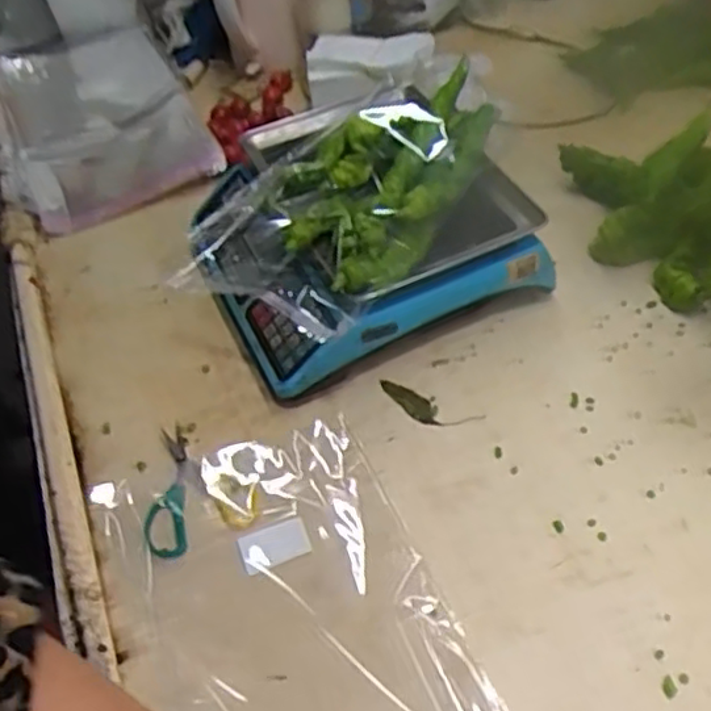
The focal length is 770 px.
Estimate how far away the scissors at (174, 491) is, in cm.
73.5
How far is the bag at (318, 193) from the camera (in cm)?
78.9
